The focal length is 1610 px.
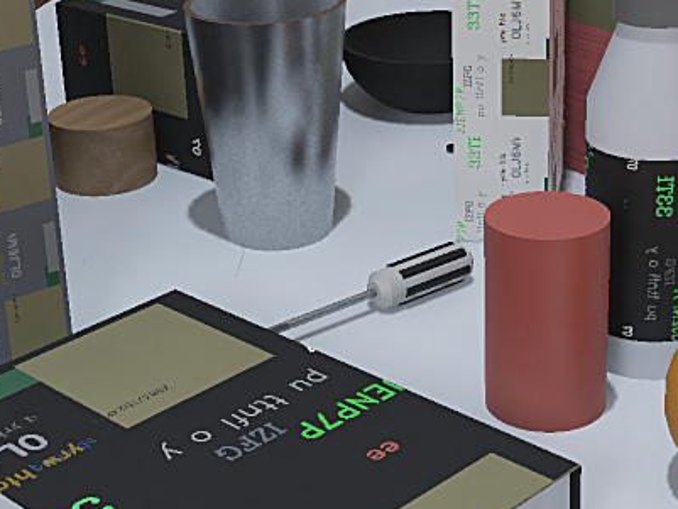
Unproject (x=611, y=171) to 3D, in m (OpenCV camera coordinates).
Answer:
(0.092, -0.028, 0.552)

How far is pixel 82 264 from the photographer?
0.69 meters

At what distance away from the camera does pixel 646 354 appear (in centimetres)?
57.3

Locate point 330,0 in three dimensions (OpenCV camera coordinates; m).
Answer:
(-0.004, -0.108, 0.684)

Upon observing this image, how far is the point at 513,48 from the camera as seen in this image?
0.65 meters

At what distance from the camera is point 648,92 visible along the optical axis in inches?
21.15

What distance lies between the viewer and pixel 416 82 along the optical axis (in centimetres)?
80.8

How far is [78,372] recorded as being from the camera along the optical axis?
20.60 inches

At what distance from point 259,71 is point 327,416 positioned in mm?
201

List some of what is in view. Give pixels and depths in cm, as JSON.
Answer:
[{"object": "cylinder", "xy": [103, 146], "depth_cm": 74.5}]

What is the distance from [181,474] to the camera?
18.31 inches

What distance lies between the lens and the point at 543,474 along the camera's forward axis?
18.09 inches
